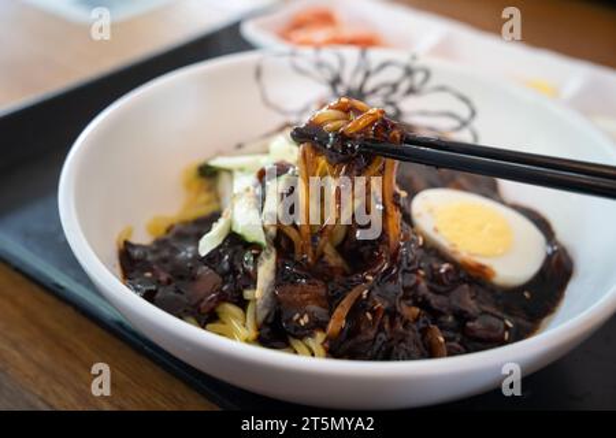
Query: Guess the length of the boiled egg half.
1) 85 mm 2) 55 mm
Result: 2
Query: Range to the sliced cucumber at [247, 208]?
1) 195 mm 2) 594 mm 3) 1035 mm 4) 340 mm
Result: 4
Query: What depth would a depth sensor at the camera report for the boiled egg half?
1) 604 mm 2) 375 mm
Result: 2
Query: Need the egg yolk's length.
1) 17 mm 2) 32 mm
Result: 2
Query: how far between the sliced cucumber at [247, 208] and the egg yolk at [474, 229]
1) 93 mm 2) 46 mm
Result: 1
